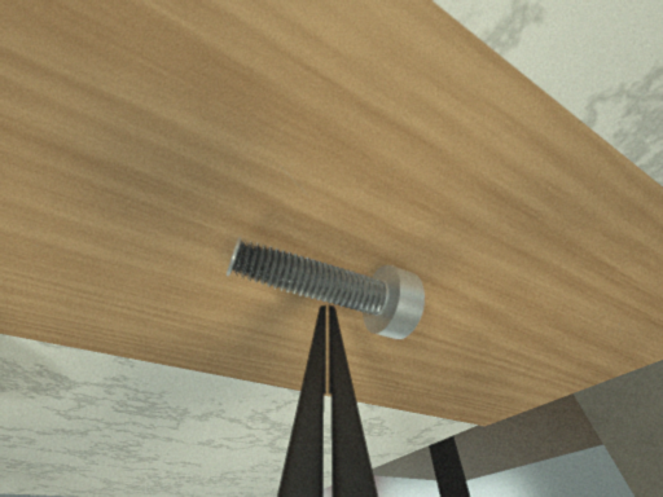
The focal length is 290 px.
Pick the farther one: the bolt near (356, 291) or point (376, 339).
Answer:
point (376, 339)
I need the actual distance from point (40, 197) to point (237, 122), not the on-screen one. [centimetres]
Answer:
about 8.2 cm
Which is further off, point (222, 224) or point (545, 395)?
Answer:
point (545, 395)
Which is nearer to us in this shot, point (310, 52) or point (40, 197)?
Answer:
point (310, 52)
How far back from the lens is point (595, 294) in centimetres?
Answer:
about 15.4 cm
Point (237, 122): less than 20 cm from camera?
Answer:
yes
